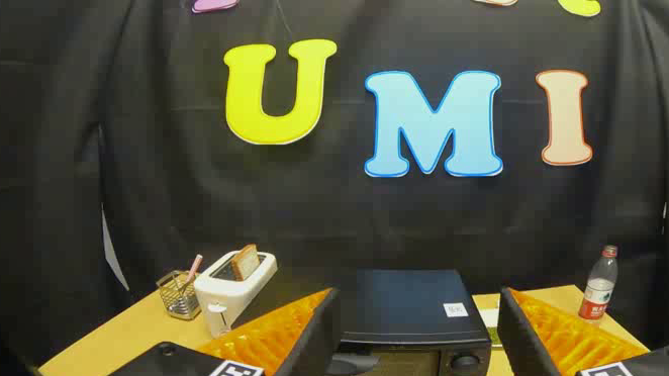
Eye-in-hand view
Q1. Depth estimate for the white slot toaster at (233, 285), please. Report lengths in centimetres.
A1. It's about 53.8 centimetres away.

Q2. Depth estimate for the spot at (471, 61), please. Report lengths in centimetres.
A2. It's about 74.3 centimetres away.

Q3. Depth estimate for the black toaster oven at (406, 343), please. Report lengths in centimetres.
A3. It's about 34.3 centimetres away.

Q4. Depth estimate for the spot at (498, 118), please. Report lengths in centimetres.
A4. It's about 74.7 centimetres away.

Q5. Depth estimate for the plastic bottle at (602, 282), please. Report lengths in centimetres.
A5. It's about 46.0 centimetres away.

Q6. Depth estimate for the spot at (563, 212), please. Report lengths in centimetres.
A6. It's about 73.9 centimetres away.

